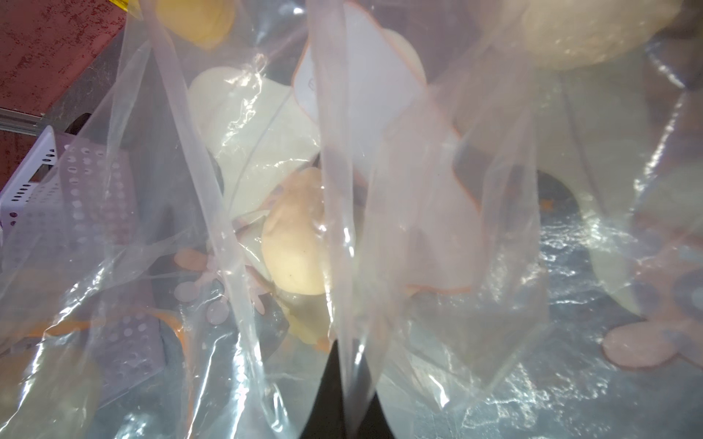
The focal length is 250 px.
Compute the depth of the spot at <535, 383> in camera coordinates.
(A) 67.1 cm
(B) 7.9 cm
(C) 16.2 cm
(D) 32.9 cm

C

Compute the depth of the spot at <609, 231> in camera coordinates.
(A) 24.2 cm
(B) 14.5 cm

B

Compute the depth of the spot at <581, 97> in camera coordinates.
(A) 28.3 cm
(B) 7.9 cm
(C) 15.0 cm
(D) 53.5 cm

C

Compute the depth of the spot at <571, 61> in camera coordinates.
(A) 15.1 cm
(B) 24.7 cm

A

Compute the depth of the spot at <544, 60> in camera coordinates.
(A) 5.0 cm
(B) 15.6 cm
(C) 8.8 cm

B

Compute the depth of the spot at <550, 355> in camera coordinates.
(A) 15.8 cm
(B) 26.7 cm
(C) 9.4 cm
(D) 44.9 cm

A

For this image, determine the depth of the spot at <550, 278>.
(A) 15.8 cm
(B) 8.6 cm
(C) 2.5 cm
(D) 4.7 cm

A

